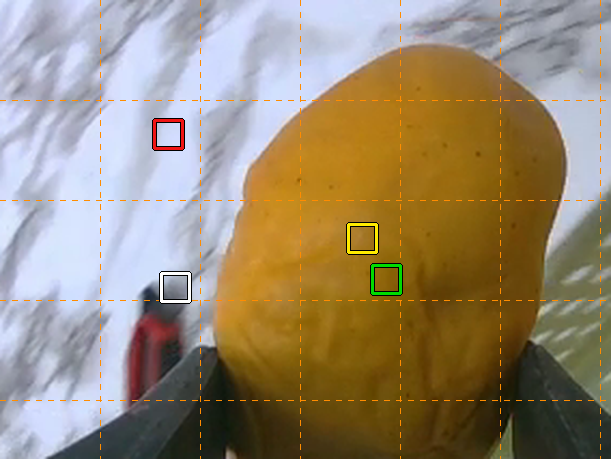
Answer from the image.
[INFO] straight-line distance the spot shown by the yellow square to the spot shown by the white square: 349 mm
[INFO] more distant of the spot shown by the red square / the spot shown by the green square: the spot shown by the red square
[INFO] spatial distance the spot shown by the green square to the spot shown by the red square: 354 mm
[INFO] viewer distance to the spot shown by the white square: 458 mm
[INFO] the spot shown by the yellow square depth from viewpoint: 119 mm
